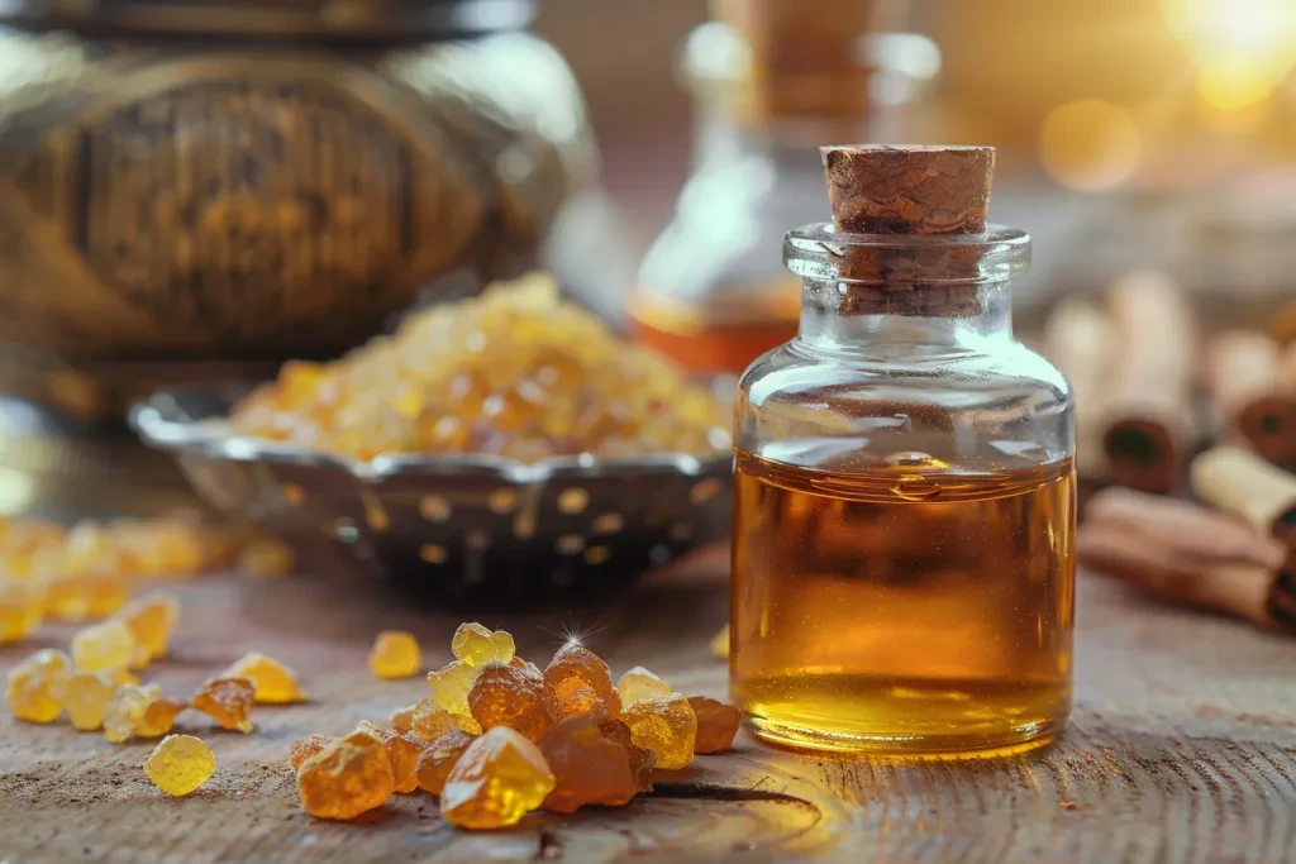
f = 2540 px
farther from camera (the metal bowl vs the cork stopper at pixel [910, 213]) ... The metal bowl
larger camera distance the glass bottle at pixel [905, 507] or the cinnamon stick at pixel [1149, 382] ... The cinnamon stick
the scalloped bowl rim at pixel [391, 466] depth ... 360 mm
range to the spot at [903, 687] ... 315 mm
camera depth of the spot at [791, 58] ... 473 mm
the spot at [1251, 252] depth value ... 591 mm
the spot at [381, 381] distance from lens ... 386 mm
